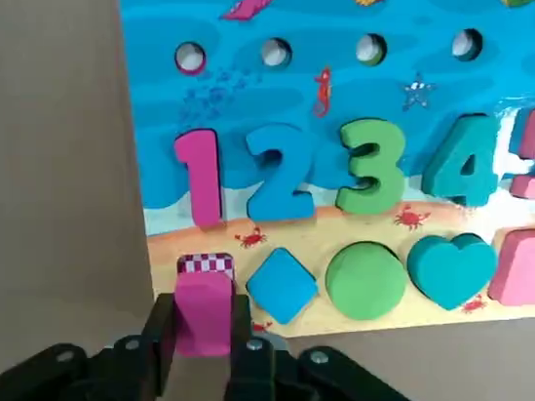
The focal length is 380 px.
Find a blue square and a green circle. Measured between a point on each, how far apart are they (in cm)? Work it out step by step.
Blue square: at (283, 286), depth ~ 16.6 cm
Green circle: at (364, 276), depth ~ 16.6 cm
Offset in the image plane ~ 3.7 cm
Depth offset = 16.6 - 16.6 = 0.0 cm
Total distance = sqrt(offset in the image plane**2 + depth offset**2) = sqrt(3.7**2 + 0.0**2) = 3.7 cm
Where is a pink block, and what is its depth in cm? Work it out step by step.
Pixel: (205, 294)
Opposite edges: (203, 272), (203, 355)
Span in pixels = 355 - 272 = 83 px
True span ~ 3.4 cm
Depth = focal length * true span / span in pixels = 380 * 3.4 / 83 = 15.6 cm
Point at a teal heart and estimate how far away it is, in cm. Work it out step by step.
Pixel: (449, 271)
Opposite edges: (424, 293), (475, 236)
Span in pixels = sqrt((475 - 424)**2 + (293 - 236)**2) = 76 px
True span ~ 3.3 cm
Depth = focal length * true span / span in pixels = 380 * 3.3 / 76 = 16.5 cm
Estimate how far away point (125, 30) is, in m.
0.142
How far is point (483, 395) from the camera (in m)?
0.197
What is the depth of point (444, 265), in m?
0.166
